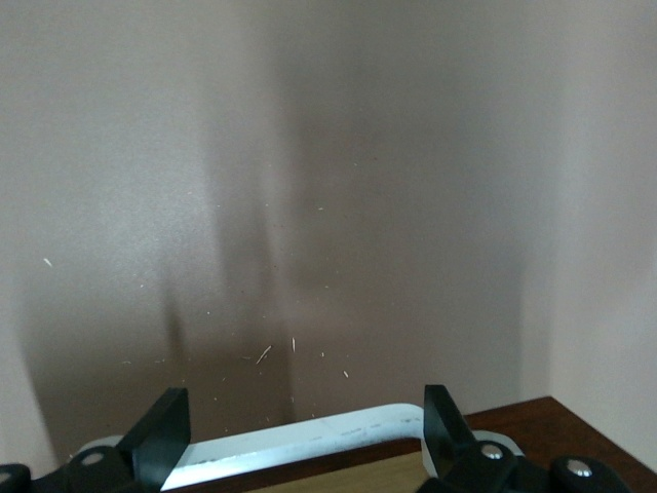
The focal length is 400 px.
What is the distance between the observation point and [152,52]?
0.757 ft

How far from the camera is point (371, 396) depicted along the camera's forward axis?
0.307 meters

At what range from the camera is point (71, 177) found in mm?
237

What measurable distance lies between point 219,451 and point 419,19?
0.268 meters

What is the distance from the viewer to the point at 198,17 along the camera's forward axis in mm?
231

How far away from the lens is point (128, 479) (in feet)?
0.314

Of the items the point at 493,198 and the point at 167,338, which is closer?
the point at 167,338

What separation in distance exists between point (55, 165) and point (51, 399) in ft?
0.502

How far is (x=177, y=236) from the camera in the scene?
0.255 metres

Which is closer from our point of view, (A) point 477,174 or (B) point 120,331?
(B) point 120,331

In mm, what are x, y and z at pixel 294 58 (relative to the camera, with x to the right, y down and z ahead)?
(-23, -120, 246)

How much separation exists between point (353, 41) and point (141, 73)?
0.130 metres

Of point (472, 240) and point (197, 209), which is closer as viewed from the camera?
point (197, 209)

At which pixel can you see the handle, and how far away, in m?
(307, 440), 0.149 m

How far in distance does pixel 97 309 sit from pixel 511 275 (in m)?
0.297

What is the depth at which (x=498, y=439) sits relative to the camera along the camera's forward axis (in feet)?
0.600

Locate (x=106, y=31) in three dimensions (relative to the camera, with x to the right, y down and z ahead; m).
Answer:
(-0.128, -0.125, 0.224)

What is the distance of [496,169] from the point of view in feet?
0.943
